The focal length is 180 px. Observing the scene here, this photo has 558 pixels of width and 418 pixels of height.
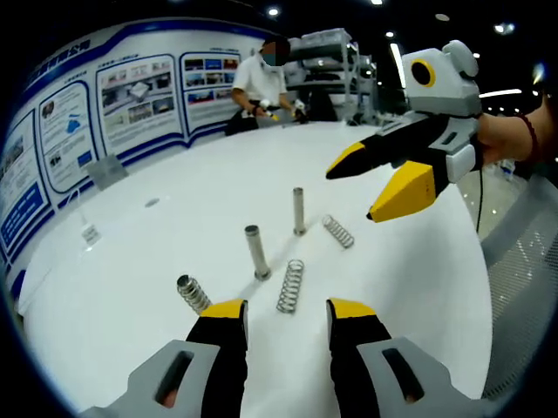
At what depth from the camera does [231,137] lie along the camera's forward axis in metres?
1.069

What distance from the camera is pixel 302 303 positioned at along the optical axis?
0.145 meters

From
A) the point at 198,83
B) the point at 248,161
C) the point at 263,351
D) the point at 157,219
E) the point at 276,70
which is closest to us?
the point at 263,351

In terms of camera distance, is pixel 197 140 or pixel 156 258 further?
pixel 197 140

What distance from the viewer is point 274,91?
131.0cm

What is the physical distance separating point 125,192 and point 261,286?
60.9 cm

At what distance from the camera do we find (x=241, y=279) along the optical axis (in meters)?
0.172

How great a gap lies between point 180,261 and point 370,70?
12.905 feet

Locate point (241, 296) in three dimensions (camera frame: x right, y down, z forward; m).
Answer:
(-0.039, 0.077, 0.155)

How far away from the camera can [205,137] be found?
2086 mm

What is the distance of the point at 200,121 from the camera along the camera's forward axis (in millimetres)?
1937

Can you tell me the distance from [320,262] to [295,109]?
1554 millimetres

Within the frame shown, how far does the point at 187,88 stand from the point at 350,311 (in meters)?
2.463

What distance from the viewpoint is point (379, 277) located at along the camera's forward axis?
157mm

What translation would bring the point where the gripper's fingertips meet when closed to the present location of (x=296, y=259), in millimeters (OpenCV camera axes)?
(9, -13, 62)

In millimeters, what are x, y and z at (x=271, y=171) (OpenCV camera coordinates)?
(-29, -101, 431)

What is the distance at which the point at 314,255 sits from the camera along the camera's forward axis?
194 mm

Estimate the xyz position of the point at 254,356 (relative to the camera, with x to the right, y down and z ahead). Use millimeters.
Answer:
(-22, 106, 106)

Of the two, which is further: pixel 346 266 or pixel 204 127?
pixel 204 127

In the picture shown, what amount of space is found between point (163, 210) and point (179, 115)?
2.031 m

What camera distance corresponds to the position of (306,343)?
114 millimetres

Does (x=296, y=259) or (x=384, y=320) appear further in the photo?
(x=296, y=259)

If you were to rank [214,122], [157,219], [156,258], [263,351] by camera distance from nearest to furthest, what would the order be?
1. [263,351]
2. [156,258]
3. [157,219]
4. [214,122]

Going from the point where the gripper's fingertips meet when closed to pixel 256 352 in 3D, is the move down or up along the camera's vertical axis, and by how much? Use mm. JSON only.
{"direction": "down", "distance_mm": 46}

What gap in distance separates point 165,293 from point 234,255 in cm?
9.4

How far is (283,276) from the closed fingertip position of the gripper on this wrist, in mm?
58

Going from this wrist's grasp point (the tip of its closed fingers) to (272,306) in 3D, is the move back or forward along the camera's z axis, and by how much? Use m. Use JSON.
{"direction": "forward", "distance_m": 0.029}
